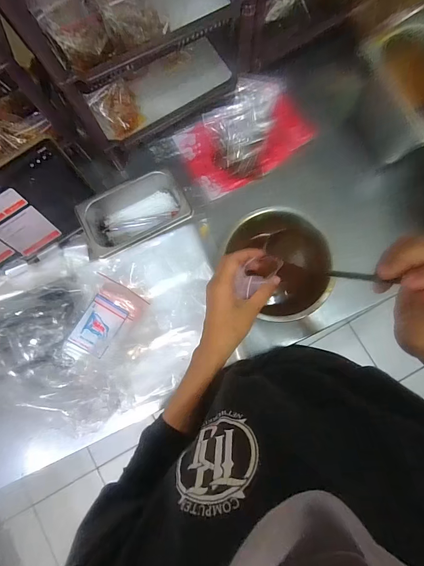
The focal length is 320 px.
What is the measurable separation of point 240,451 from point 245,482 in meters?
0.023

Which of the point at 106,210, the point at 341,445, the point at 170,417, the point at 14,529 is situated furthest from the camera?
the point at 14,529

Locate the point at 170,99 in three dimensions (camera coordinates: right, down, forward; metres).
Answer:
(-0.078, -0.347, 0.606)

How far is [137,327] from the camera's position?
532 millimetres

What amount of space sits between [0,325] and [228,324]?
37.4 cm

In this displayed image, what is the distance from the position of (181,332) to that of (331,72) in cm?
57.8

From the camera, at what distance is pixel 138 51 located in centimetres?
42.7

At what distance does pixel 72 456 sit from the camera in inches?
54.38

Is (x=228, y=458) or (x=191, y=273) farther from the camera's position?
(x=191, y=273)

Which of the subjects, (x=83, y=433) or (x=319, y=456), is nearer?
(x=319, y=456)

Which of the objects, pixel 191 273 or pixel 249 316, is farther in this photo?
pixel 191 273

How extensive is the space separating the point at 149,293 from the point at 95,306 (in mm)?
89

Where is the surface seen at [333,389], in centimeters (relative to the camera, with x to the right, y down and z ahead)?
(12.4, 10.8, 32.8)

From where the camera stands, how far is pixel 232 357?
52.6cm

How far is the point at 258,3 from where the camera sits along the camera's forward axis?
0.451m

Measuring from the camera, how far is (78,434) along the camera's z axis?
1.666 feet

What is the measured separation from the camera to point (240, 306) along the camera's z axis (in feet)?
1.251

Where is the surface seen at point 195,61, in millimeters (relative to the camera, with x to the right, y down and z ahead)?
(-32, -417, 605)

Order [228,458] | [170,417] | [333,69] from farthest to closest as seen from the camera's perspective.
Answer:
[333,69] → [170,417] → [228,458]

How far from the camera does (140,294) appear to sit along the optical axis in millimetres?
550

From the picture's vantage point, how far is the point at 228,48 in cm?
58.8

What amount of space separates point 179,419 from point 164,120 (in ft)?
1.628

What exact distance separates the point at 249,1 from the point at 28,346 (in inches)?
23.55
